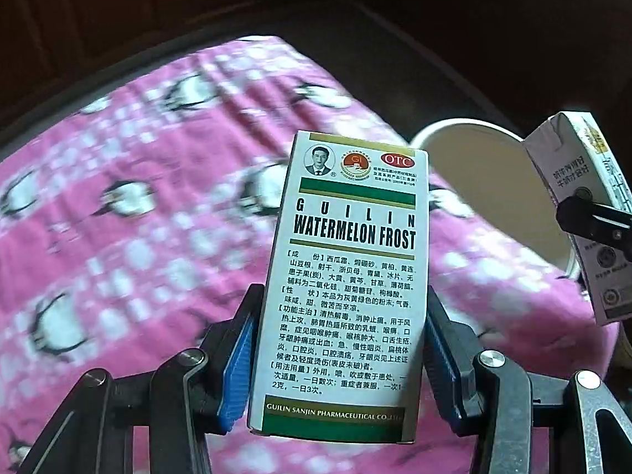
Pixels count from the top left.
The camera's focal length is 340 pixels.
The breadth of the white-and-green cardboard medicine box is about 1.9 inches.
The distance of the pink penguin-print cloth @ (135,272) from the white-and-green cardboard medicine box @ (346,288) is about 6.7 inches.
